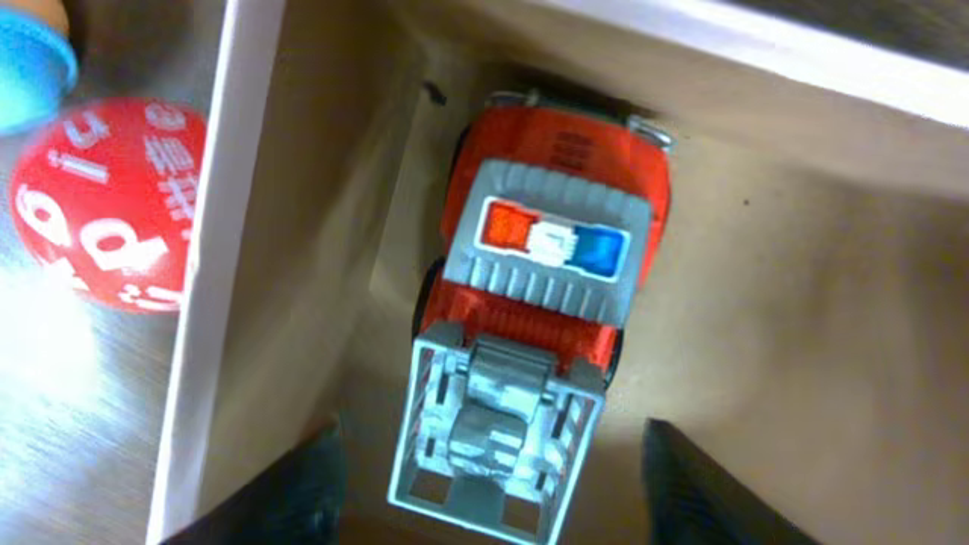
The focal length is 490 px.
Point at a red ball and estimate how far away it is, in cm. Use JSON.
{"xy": [106, 173], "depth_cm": 12.6}
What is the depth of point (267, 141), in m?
0.082
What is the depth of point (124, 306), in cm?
14.1
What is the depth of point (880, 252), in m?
0.160
